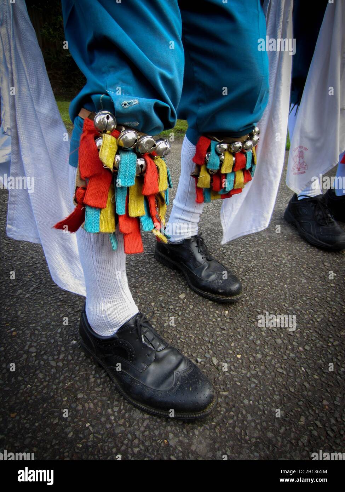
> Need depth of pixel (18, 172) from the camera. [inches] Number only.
24.8
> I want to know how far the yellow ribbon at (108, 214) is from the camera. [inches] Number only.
19.4
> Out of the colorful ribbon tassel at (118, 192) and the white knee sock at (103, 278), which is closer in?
colorful ribbon tassel
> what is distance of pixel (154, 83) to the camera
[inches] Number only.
17.9
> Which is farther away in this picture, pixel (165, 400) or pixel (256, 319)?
pixel (256, 319)
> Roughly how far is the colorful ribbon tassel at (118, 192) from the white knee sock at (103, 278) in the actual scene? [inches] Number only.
6.9
